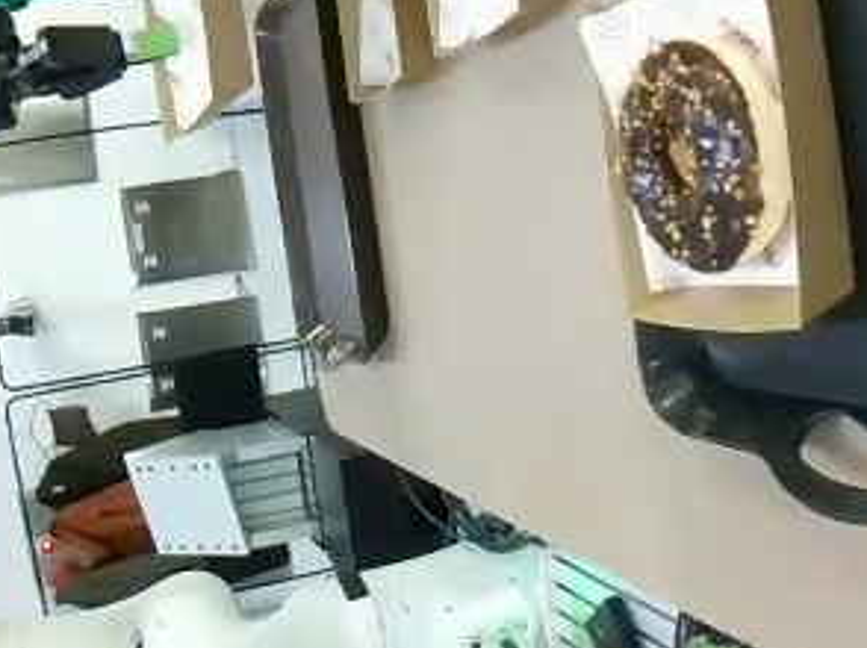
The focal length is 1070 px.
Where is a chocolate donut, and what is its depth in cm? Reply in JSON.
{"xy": [691, 151], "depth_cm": 40.0}
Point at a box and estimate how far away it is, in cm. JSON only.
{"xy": [723, 4], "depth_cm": 36.3}
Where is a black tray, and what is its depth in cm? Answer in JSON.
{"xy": [343, 248], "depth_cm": 102.9}
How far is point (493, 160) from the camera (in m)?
0.674
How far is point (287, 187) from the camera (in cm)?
121.2
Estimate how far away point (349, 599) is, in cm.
108.2
